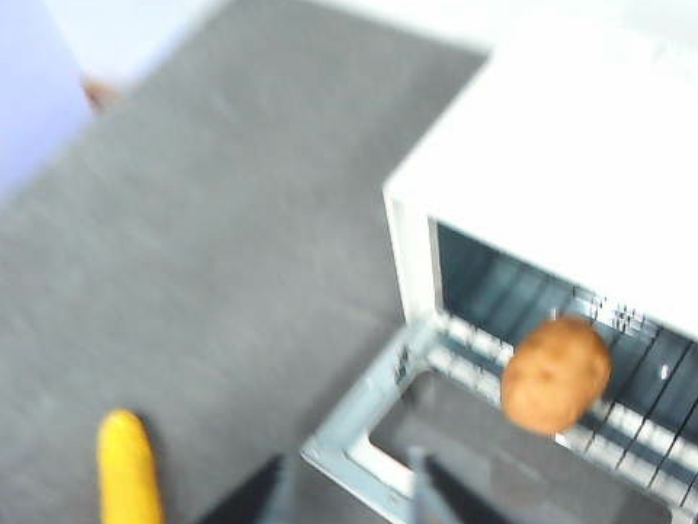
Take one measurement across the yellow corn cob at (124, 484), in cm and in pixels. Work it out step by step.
Physical size ≈ 4.6 cm
Opposite edges: (99, 488), (155, 480)
Size in the image = sqrt((155 - 99)^2 + (488 - 480)^2) = 57 px
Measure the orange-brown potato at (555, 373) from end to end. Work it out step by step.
Physical size ≈ 8.0 cm
Opposite edges: (513, 419), (594, 332)
Size in the image = sqrt((594 - 513)^2 + (419 - 332)^2) = 119 px
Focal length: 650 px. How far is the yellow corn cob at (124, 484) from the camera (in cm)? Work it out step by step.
Depth = focal length * physical size / size in the image = 650 * 4.6 / 57 = 52.5 cm
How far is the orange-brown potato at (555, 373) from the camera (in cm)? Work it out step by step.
Depth = focal length * physical size / size in the image = 650 * 8.0 / 119 = 43.7 cm
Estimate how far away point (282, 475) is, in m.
0.118
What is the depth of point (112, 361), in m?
0.655
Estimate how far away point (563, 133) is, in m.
0.443
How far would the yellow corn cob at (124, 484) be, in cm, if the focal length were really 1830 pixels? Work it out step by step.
Depth = focal length * physical size / size in the image = 1830 * 4.6 / 57 = 147.7 cm
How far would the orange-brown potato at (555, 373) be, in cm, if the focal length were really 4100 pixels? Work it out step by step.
Depth = focal length * physical size / size in the image = 4100 * 8.0 / 119 = 275.6 cm
